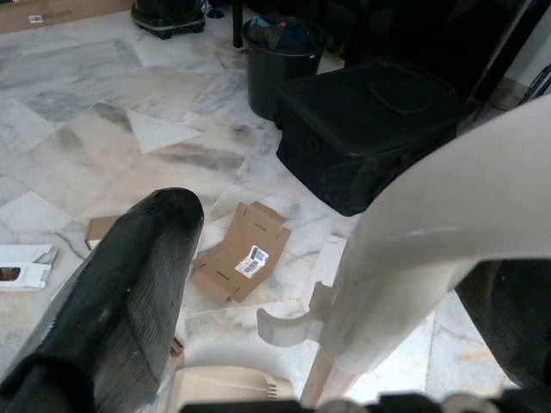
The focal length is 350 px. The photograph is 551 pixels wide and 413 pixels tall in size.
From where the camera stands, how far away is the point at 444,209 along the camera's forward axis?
0.219ft

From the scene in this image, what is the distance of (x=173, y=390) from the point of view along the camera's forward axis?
65.8cm

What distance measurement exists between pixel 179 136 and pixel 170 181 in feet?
0.667

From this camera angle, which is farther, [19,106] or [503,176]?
[19,106]

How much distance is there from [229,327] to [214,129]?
67.3cm

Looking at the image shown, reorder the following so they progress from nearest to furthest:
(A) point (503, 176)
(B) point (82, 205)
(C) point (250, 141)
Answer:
(A) point (503, 176) → (B) point (82, 205) → (C) point (250, 141)

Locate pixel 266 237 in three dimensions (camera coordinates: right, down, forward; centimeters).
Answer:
(-3.1, 8.8, 83.7)

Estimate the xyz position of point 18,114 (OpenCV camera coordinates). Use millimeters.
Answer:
(-862, -287, 1123)

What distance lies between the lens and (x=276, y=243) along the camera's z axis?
0.829 m

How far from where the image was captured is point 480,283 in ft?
0.283

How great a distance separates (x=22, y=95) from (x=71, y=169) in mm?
442

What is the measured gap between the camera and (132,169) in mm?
1015

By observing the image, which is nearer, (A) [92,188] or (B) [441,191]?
(B) [441,191]

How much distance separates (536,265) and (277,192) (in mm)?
938

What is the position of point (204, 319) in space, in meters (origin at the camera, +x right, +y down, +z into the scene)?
(-0.165, 0.261, 0.758)

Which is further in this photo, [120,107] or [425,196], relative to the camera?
[120,107]

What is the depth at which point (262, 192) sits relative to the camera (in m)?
1.006

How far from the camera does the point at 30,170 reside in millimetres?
978

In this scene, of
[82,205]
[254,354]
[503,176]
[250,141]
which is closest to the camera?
[503,176]

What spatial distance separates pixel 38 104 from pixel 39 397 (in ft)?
4.589

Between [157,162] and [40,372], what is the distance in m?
1.043

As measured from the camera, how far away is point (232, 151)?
110.4cm

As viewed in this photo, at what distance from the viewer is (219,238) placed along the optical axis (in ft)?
2.925
